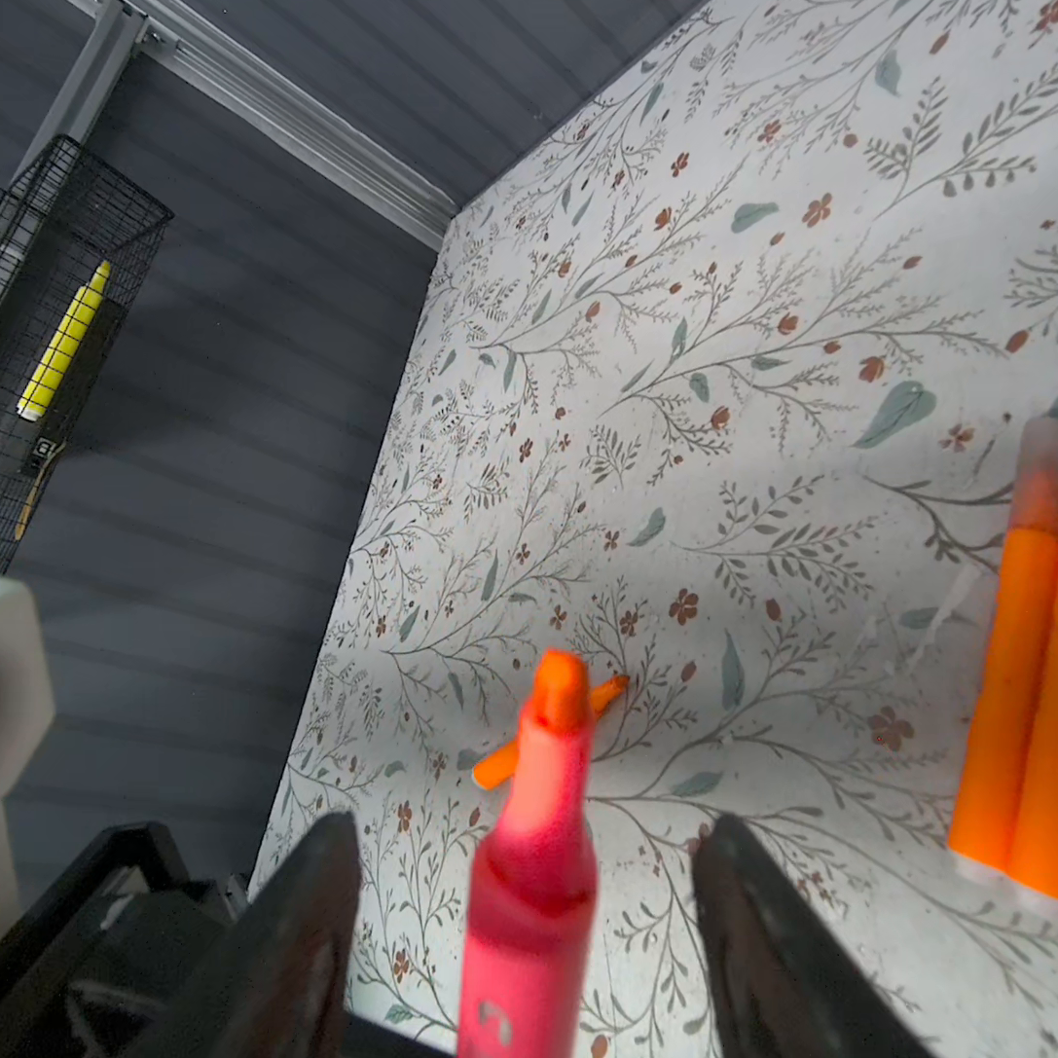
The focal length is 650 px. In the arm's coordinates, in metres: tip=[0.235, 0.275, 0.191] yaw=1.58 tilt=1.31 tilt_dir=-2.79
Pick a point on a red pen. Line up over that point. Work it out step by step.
Red pen: pixel (524, 950)
Where the gripper would land: (538, 854)
Gap right in the picture ≈ -0.007 m
Gap up in the picture ≈ -0.010 m
Picture right, in the arm's axes = (cos(yaw), sin(yaw)) = (cos(1.58), sin(1.58)) = (-0.009, 1.000)
Picture up, in the arm's axes = (-sin(yaw), cos(yaw)) = (-1.000, -0.009)
Move = gap right * picture right + gap up * picture up = -0.007 * (-0.009, 1.000) + (-0.010) * (-1.000, -0.009) = (0.010, -0.007) m
Goal = tip + move = (0.235, 0.275) + (0.010, -0.007) = (0.245, 0.268) m
Length of the move = sqrt(0.010^2 + (-0.007)^2) = 0.012 m
Already lined up (within 0.02 m)? 0.012 < 0.02, so yes
